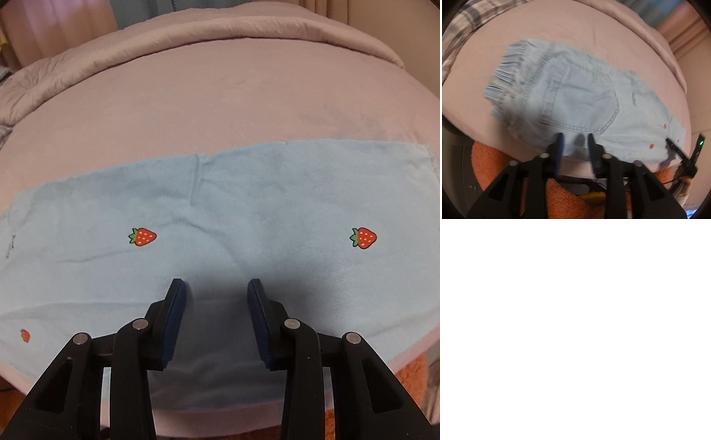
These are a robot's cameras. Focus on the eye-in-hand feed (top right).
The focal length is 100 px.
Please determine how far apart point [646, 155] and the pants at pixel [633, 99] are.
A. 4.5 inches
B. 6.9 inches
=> A
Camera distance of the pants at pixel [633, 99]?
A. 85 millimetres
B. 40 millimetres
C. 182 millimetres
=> C
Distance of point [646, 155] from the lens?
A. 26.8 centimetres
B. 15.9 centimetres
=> B
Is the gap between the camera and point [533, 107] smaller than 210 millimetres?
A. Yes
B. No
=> A
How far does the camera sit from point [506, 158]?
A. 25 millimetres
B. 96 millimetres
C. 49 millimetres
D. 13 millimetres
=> B
